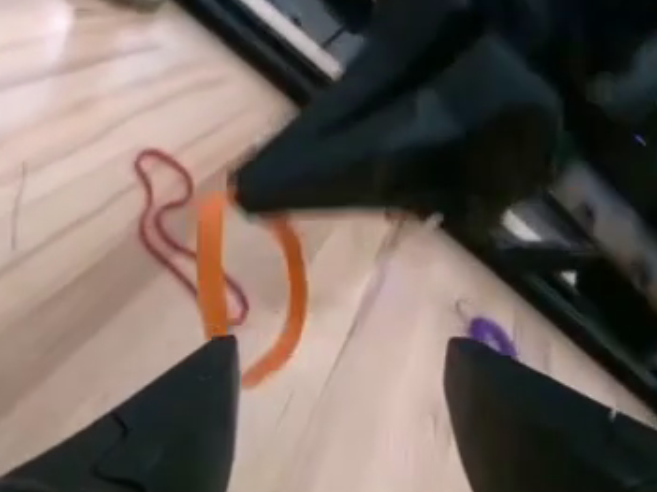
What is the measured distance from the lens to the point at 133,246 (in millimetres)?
328

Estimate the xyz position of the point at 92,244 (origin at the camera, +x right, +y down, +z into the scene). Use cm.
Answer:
(-12.4, -0.1, 31.1)

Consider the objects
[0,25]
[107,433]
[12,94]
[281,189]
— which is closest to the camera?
[107,433]

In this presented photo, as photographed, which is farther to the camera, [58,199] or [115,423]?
[58,199]

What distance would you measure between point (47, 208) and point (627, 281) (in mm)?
268

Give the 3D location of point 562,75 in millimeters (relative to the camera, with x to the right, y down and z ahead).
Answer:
(63, -46, 168)

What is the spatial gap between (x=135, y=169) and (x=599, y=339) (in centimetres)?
47.5

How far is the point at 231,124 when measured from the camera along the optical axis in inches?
19.15

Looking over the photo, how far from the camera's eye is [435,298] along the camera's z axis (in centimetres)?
49.9

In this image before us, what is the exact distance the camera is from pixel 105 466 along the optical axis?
2.39 inches

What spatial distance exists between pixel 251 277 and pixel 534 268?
339 millimetres

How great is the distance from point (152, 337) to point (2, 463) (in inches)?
3.74

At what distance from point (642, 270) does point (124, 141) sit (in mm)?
320

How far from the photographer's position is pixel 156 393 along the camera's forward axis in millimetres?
80

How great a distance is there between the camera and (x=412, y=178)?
169mm

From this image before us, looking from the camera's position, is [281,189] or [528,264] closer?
[281,189]

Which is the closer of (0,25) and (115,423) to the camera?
(115,423)

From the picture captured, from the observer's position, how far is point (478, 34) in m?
0.171

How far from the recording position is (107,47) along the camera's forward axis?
0.449 metres

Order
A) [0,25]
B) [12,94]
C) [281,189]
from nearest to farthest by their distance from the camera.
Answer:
[281,189], [12,94], [0,25]

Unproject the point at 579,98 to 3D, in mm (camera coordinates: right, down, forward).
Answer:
(66, -39, 166)

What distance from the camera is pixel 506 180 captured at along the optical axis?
17.0 cm

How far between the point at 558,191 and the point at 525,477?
0.108m
